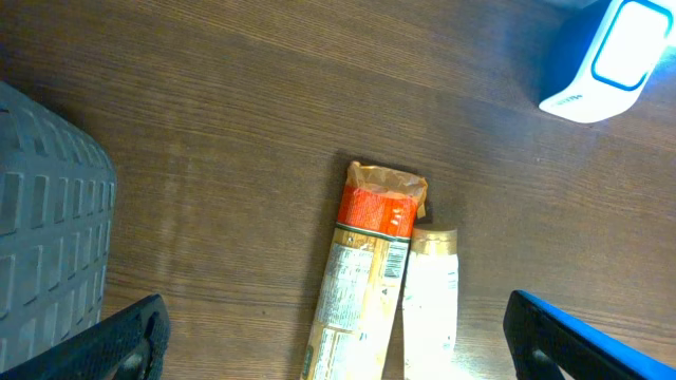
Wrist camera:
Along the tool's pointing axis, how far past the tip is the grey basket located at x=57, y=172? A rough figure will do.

10 centimeters

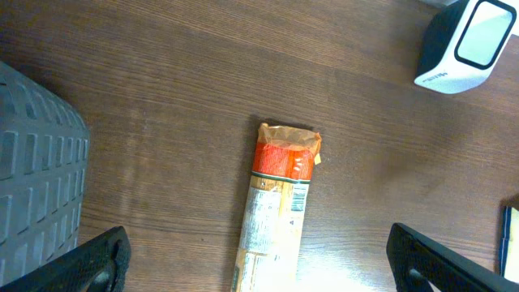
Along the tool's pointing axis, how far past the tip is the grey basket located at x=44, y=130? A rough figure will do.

10 centimeters

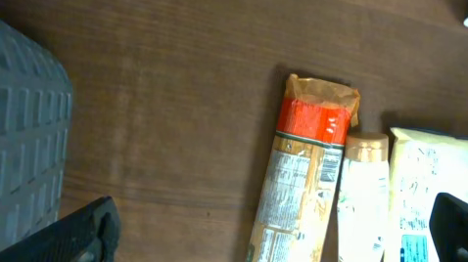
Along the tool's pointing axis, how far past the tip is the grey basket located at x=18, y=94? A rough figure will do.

10 centimeters

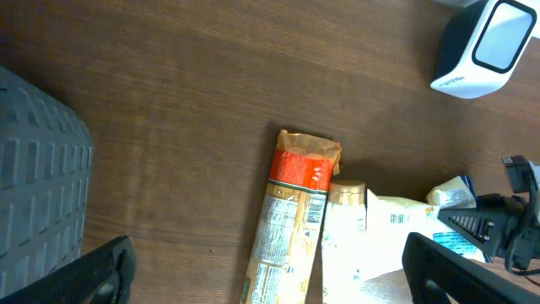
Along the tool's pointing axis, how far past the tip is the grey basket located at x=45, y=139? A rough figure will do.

10 centimeters

